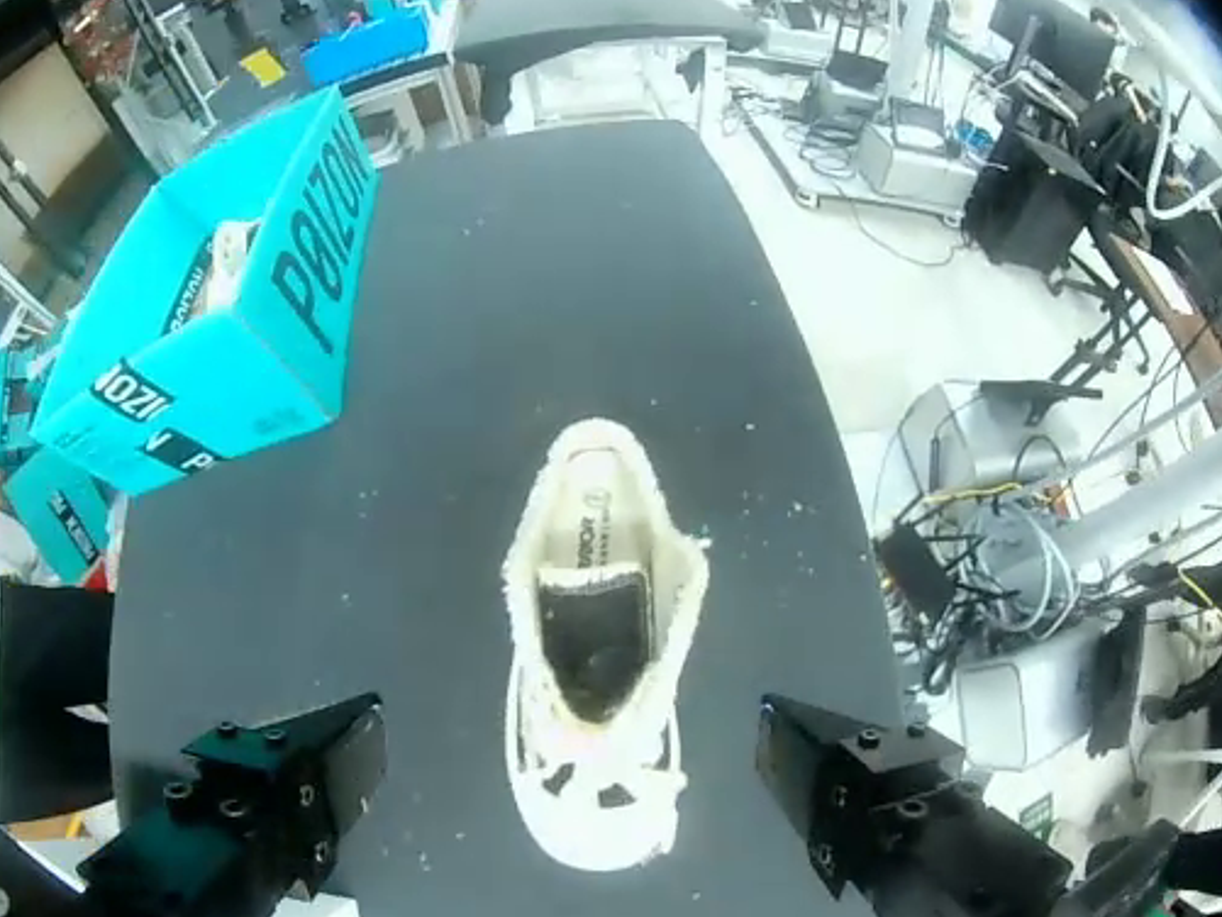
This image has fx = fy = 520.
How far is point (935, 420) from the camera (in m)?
0.852
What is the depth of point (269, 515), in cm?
36.8
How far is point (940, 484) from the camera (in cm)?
87.0
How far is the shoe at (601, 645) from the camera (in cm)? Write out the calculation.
True size ~ 7.7 cm
Opposite edges: (513, 645), (689, 645)
Size in pixels = 689 - 513 = 176 px
Distance = focal length * true size / size in pixels = 520 * 7.7 / 176 = 22.8 cm
